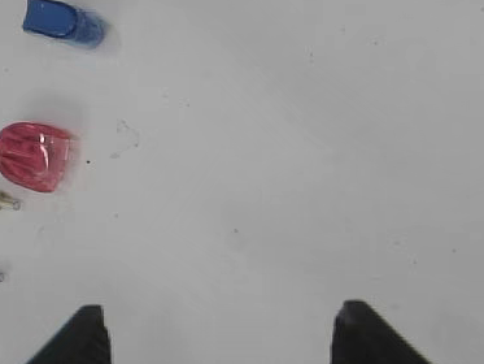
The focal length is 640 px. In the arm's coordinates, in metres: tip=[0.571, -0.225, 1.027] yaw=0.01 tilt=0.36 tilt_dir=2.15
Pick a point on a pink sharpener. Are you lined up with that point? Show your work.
Pink sharpener: pixel (33, 154)
Where the gripper would land: (293, 178)
Error right in the image ≈ -0.147 m
Error up in the image ≈ 0.013 m
Image right, in the arm's axes = (cos(yaw), sin(yaw)) = (cos(0.01), sin(0.01)) = (1.000, 0.010)
Image up, in the arm's axes = (-sin(yaw), cos(yaw)) = (-0.010, 1.000)
Move = error right × image right + error up × image up = -0.147 × (1.000, 0.010) + 0.013 × (-0.010, 1.000) = (-0.147, 0.012) m
Target = tip + move = (0.571, -0.225) + (-0.147, 0.012) = (0.424, -0.213) m
Length of the move = √((-0.147)² + 0.012²) = 0.147 m
Lined up (within 0.02 m)? 0.147 ≥ 0.02, so no
